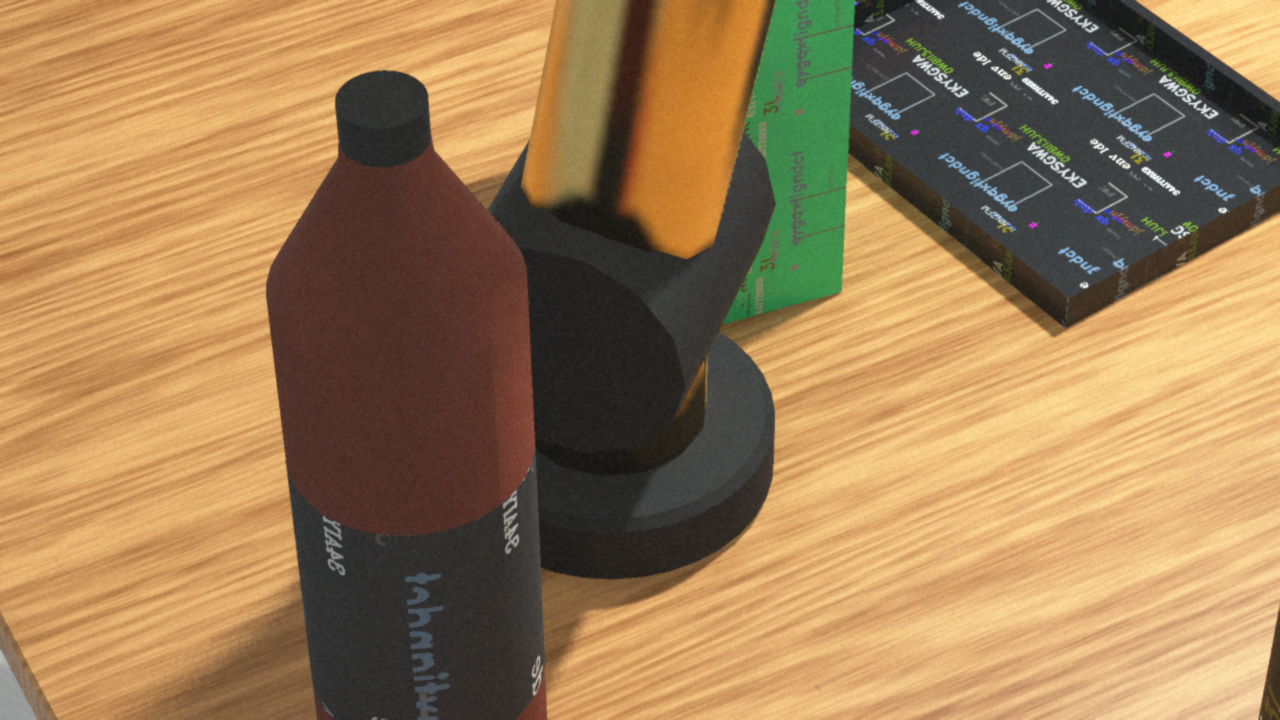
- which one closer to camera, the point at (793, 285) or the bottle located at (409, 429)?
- the bottle located at (409, 429)
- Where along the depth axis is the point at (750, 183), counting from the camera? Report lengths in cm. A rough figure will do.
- approx. 127 cm
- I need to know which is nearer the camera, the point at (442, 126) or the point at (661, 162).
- the point at (661, 162)
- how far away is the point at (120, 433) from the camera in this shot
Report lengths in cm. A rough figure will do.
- approx. 137 cm
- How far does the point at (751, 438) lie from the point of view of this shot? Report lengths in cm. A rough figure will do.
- approx. 131 cm
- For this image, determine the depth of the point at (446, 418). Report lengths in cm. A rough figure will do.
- approx. 107 cm
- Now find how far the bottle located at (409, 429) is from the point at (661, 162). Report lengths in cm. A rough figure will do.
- approx. 17 cm
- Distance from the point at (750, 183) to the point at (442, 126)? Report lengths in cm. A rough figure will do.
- approx. 28 cm
